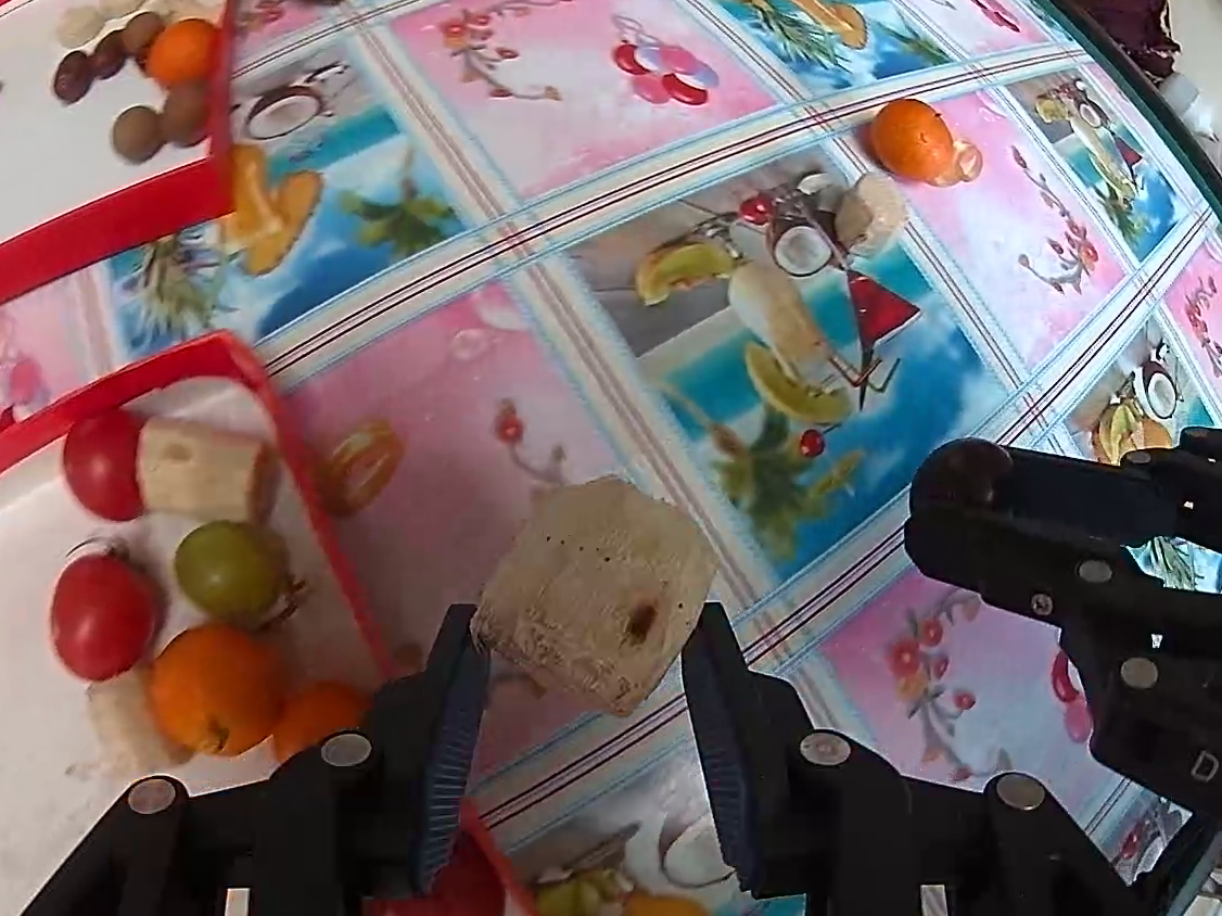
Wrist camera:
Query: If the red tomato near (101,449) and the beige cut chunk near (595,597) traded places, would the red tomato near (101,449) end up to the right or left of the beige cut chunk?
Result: right
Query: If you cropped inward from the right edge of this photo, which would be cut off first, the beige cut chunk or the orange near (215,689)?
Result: the beige cut chunk
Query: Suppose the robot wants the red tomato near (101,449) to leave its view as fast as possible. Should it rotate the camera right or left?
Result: right
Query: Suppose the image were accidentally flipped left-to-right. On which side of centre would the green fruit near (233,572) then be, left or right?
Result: right
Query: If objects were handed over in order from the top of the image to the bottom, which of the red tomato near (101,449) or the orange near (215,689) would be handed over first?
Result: the red tomato
